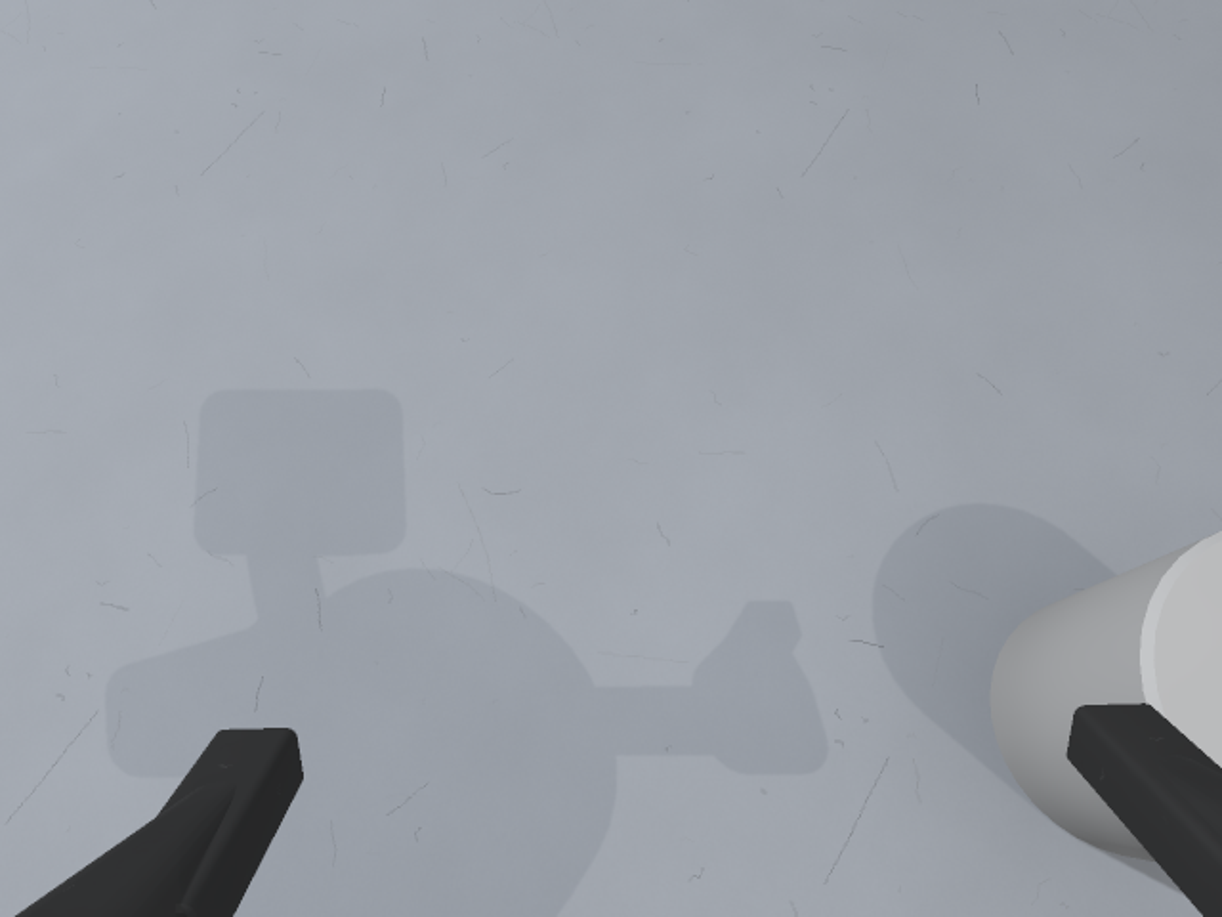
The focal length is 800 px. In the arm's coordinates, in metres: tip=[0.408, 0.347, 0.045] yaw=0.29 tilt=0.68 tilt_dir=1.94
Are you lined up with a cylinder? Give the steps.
Cylinder: at (1112, 661)
Where the gripper would land if it went straight down: (677, 754)
Gap right in the image ≈ 0.069 m
Gap up in the image ≈ 0.012 m
Image right, in the arm's axes = (cos(yaw), sin(yaw)) = (cos(0.29), sin(0.29)) = (0.958, 0.286)
Image up, in the arm's axes = (-sin(yaw), cos(yaw)) = (-0.286, 0.958)
Move = gap right * image right + gap up * image up = 0.069 * (0.958, 0.286) + 0.012 * (-0.286, 0.958) = (0.063, 0.031) m
Target = tip + move = (0.408, 0.347) + (0.063, 0.031) = (0.471, 0.378) m
Length of the move = sqrt(0.063^2 + 0.031^2) = 0.070 m
Lined up (within 0.02 m)? 0.070 >= 0.02, so no
